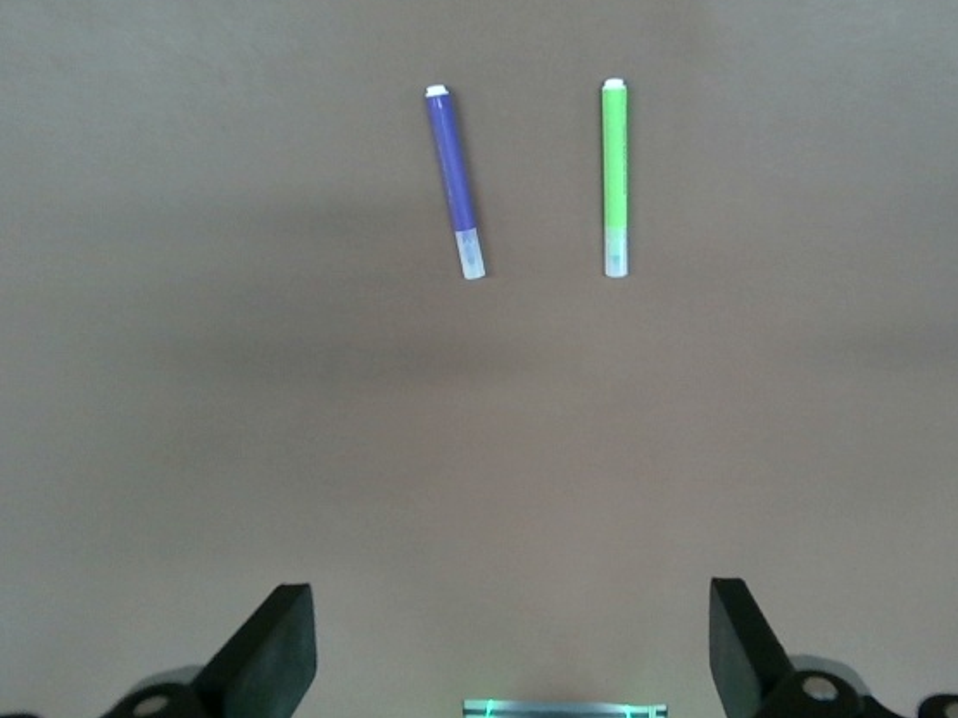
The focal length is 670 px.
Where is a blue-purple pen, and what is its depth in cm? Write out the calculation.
Location: (439, 104)
Opposite edges: (435, 85), (476, 277)
Apparent span = sqrt((476 - 435)**2 + (277 - 85)**2) = 196 px
Actual span ~ 13.3 cm
Depth = focal length * actual span / apparent span = 670 * 13.3 / 196 = 45.5 cm
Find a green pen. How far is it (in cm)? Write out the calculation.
Location: (615, 95)
Opposite edges: (614, 78), (614, 277)
Apparent span = 277 - 78 = 199 px
Actual span ~ 13.4 cm
Depth = focal length * actual span / apparent span = 670 * 13.4 / 199 = 45.1 cm
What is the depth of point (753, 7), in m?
0.421
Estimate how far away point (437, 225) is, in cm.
47.9
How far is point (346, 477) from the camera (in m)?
0.555
